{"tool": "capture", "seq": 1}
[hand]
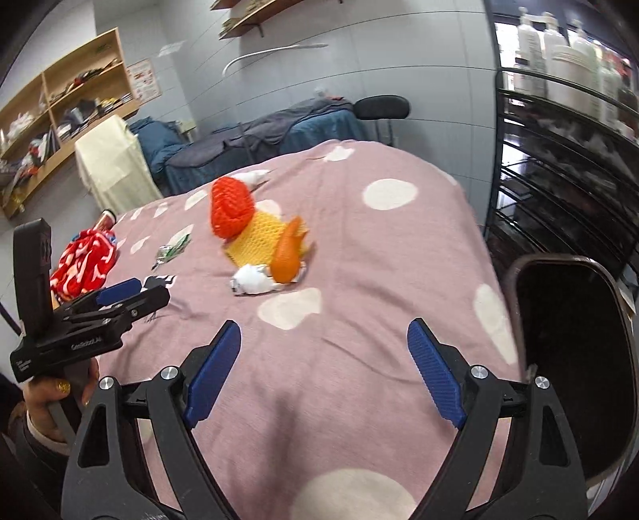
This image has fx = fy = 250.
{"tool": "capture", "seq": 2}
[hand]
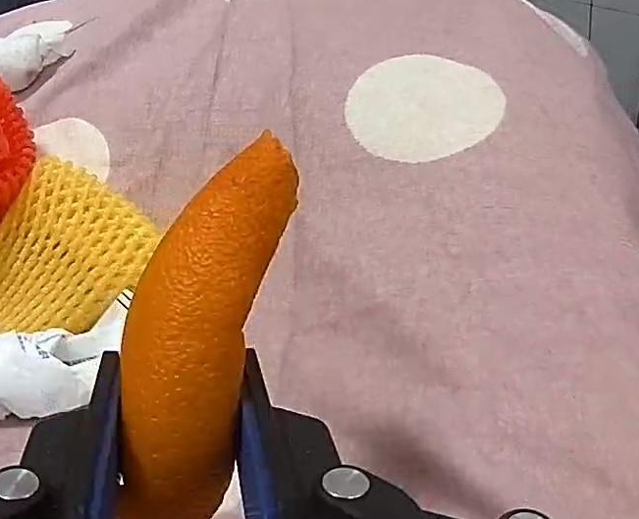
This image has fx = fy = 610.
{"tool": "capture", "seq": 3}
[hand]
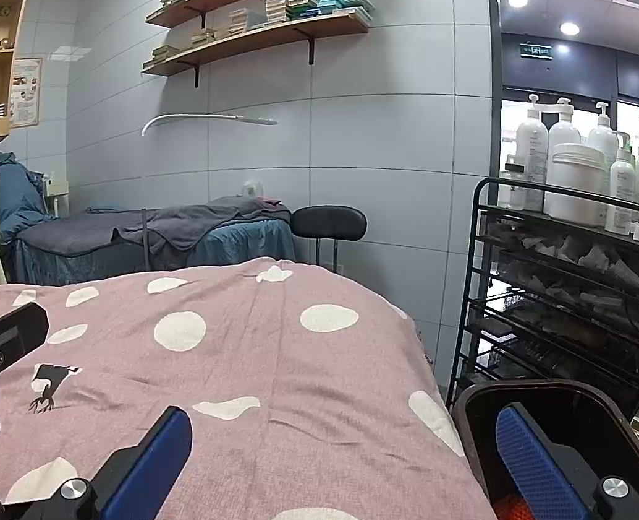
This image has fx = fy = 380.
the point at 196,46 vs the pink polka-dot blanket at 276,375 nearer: the pink polka-dot blanket at 276,375
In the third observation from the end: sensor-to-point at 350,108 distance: 111.3 cm
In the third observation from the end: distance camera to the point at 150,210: 68.1 cm
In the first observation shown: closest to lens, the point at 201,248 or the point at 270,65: the point at 201,248
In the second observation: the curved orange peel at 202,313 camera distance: 10.0 cm
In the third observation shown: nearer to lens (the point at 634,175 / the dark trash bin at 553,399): the dark trash bin at 553,399
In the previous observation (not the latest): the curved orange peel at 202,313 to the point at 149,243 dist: 16.0 cm
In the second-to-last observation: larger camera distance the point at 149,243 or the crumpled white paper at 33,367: the point at 149,243
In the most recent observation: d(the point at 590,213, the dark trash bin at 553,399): 40.3 cm
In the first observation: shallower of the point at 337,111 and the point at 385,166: the point at 385,166
